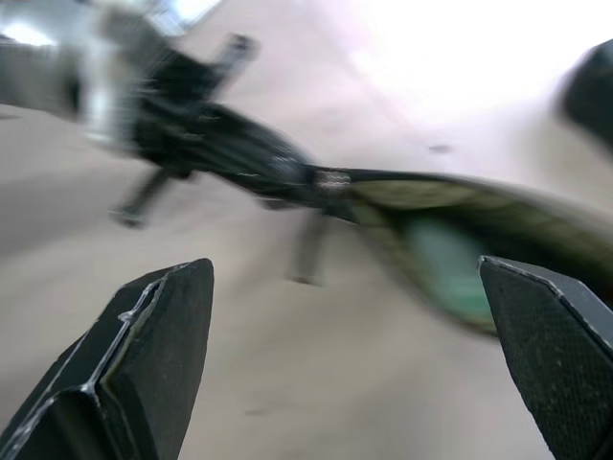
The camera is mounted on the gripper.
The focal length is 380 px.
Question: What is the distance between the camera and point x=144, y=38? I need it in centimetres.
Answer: Roughly 18.3 cm.

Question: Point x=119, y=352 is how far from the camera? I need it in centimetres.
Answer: Roughly 6.1 cm.

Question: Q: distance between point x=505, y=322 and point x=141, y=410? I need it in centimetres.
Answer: Roughly 8.1 cm.

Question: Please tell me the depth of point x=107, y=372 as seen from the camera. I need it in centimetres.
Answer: Roughly 5.8 cm.

